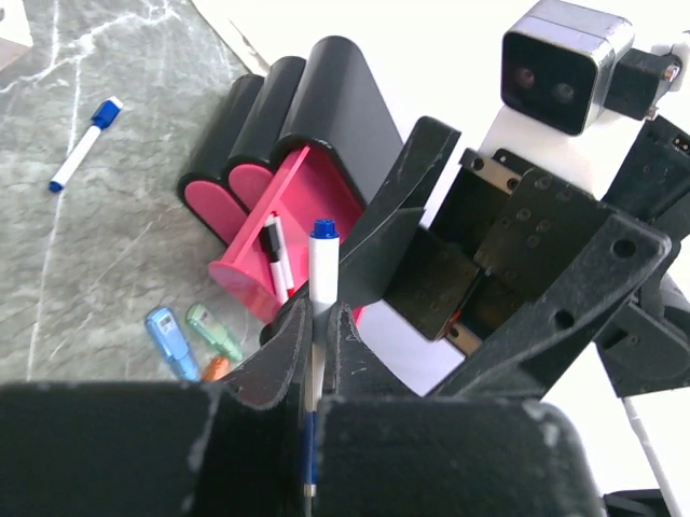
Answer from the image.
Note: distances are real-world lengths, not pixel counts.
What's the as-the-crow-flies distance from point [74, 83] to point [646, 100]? approx 40.9cm
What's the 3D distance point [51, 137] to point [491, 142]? Estimated: 33.3cm.
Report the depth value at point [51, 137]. 33.2cm from the camera.
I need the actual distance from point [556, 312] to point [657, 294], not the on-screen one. About 12.7cm, straight-line.
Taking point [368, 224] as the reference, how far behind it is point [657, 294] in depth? About 4.2cm further away.
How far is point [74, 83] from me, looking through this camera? 35.8cm from the camera.
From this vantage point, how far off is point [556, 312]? Roughly 15.1cm from the viewpoint.
